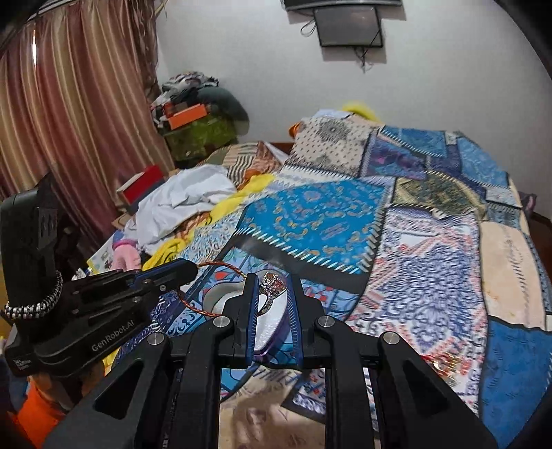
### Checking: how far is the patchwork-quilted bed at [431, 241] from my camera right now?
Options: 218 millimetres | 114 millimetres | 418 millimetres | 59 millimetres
218 millimetres

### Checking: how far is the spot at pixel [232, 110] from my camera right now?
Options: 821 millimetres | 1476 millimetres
1476 millimetres

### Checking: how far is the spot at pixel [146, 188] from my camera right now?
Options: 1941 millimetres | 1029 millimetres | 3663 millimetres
1029 millimetres

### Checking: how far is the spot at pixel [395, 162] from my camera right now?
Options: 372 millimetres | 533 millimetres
533 millimetres

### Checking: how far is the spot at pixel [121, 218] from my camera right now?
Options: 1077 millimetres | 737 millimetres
1077 millimetres

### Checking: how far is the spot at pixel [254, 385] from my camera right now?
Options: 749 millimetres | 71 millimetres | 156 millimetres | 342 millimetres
156 millimetres

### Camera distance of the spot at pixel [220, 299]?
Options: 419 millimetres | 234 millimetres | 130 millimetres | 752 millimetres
234 millimetres

